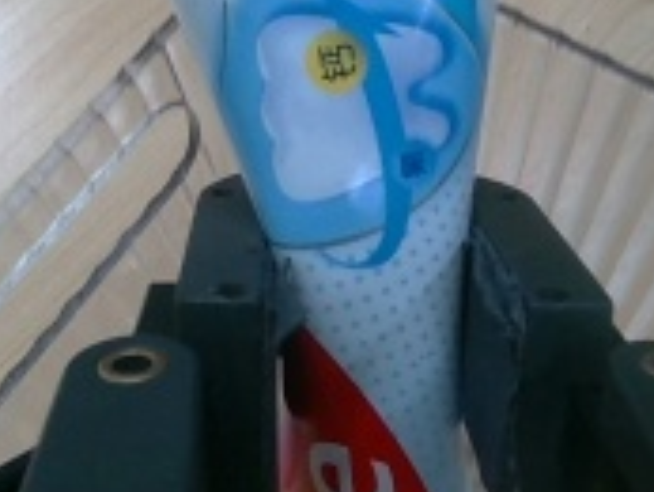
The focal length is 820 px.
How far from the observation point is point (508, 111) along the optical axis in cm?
23.3

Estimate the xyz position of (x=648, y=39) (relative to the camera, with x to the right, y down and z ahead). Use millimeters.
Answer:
(93, -60, 241)

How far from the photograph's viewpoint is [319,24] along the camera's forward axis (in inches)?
2.81

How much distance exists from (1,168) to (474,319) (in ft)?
0.626

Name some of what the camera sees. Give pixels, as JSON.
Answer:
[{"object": "tube", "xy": [364, 119]}]

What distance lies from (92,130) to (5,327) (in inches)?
2.55

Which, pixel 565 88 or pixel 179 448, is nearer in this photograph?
pixel 179 448

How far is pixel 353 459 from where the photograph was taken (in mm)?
85

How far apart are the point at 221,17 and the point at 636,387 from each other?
0.049 m

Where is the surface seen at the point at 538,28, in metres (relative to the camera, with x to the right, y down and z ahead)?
(0.064, -0.066, 0.249)

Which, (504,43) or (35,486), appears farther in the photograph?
(504,43)

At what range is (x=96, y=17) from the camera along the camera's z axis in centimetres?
26.5

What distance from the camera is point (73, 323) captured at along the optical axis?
0.701 ft

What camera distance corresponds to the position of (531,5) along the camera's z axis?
0.252 metres

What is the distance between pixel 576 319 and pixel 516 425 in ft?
0.040

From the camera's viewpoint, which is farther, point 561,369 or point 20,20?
point 20,20

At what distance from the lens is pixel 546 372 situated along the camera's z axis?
8.0cm

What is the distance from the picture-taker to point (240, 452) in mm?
79
